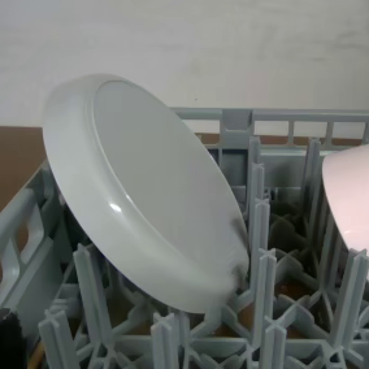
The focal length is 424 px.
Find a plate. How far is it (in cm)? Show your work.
Pixel: (151, 196)
Opposite edges: (68, 83), (225, 303)
Size in pixels = √((225 − 68)² + (303 − 83)²) = 270 px
Physical size ≈ 16.5 cm
Distance from the camera = focal length × physical size ÷ size in pixels = 424 × 16.5 ÷ 270 = 25.9 cm
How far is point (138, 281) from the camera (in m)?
0.218
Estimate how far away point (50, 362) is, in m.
0.211
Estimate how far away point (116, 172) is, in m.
0.219
